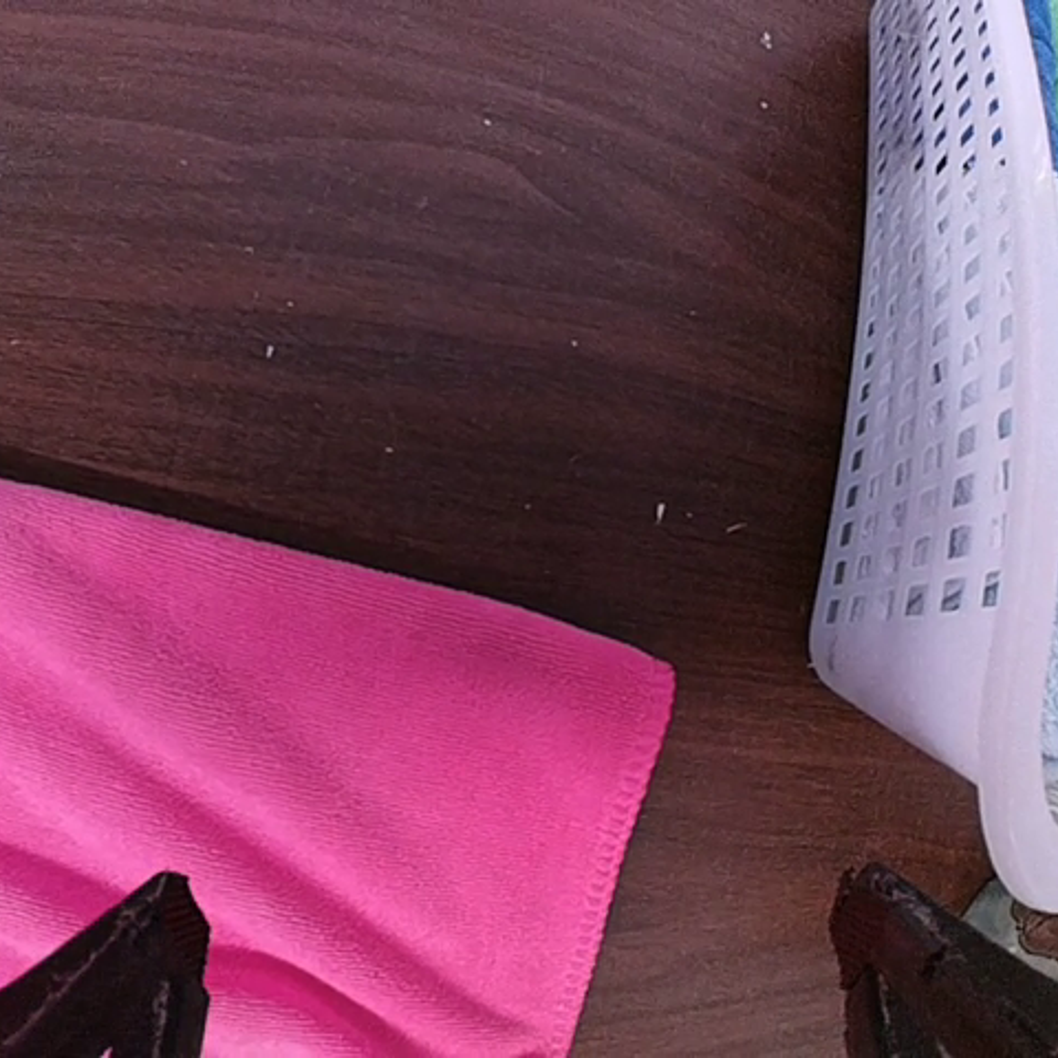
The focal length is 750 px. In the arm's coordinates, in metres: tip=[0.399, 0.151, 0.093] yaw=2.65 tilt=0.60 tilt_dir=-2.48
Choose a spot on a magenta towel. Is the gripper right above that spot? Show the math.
Magenta towel: pixel (62, 695)
Spot straight below the gripper: (438, 806)
Offset right in the image ~ -0.085 m
Offset up in the image ~ 0.026 m
Image right, in the arm's axes = (cos(yaw), sin(yaw)) = (cos(2.65), sin(2.65)) = (-0.882, 0.472)
Image up, in the arm's axes = (-sin(yaw), cos(yaw)) = (-0.472, -0.882)
Move = offset right * image right + offset up * image up = -0.085 * (-0.882, 0.472) + 0.026 * (-0.472, -0.882) = (0.063, -0.063) m
Goal = tip + move = (0.399, 0.151) + (0.063, -0.063) = (0.462, 0.088) m
Distance to move = sqrt(0.063**2 + (-0.063)**2) = 0.089 m
Lined up (within 0.02 m)? 0.089 >= 0.02, so no
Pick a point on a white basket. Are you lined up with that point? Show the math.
White basket: pixel (933, 611)
Spot straight below the gripper: (438, 806)
Offset right in the image ~ 0.088 m
Offset up in the image ~ 0.040 m
Image right, in the arm's axes = (cos(yaw), sin(yaw)) = (cos(2.65), sin(2.65)) = (-0.882, 0.472)
Image up, in the arm's axes = (-sin(yaw), cos(yaw)) = (-0.472, -0.882)
Move = offset right * image right + offset up * image up = 0.088 * (-0.882, 0.472) + 0.040 * (-0.472, -0.882) = (-0.096, 0.006) m
Goal = tip + move = (0.399, 0.151) + (-0.096, 0.006) = (0.303, 0.157) m
Distance to move = sqrt((-0.096)**2 + 0.006**2) = 0.096 m
Lined up (within 0.02 m)? 0.096 >= 0.02, so no
